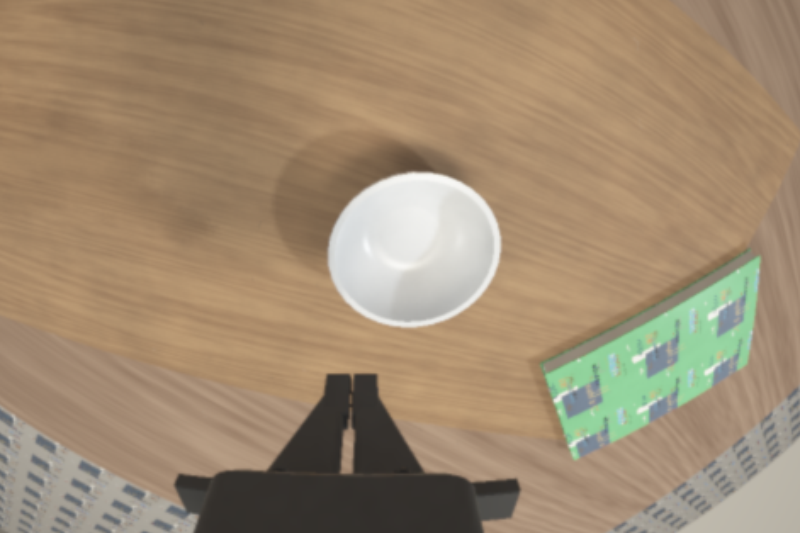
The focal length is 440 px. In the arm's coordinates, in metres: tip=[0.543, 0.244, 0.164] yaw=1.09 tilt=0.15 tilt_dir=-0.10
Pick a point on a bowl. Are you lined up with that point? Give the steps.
Bowl: pixel (413, 248)
Spot straight below the gripper: (350, 280)
Error right in the image ≈ 0.035 m
Error up in the image ≈ 0.022 m
Image right, in the arm's axes = (cos(yaw), sin(yaw)) = (cos(1.09), sin(1.09)) = (0.462, 0.887)
Image up, in the arm's axes = (-sin(yaw), cos(yaw)) = (-0.887, 0.462)
Move = error right · image right + error up · image up = 0.035 · (0.462, 0.887) + 0.022 · (-0.887, 0.462) = (-0.003, 0.041) m
Target = tip + move = (0.543, 0.244) + (-0.003, 0.041) = (0.540, 0.285) m
Length of the move = √((-0.003)² + 0.041²) = 0.041 m
Lined up (within 0.02 m)? 0.041 ≥ 0.02, so no
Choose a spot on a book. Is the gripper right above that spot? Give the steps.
Book: pixel (654, 357)
Spot straight below the gripper: (350, 280)
Error right in the image ≈ 0.229 m
Error up in the image ≈ -0.070 m
Image right, in the arm's axes = (cos(yaw), sin(yaw)) = (cos(1.09), sin(1.09)) = (0.462, 0.887)
Image up, in the arm's axes = (-sin(yaw), cos(yaw)) = (-0.887, 0.462)
Move = error right · image right + error up · image up = 0.229 · (0.462, 0.887) + (-0.070) · (-0.887, 0.462) = (0.168, 0.171) m
Target = tip + move = (0.543, 0.244) + (0.168, 0.171) = (0.711, 0.415) m
Length of the move = √(0.168² + 0.171²) = 0.240 m
Lined up (within 0.02 m)? 0.240 ≥ 0.02, so no
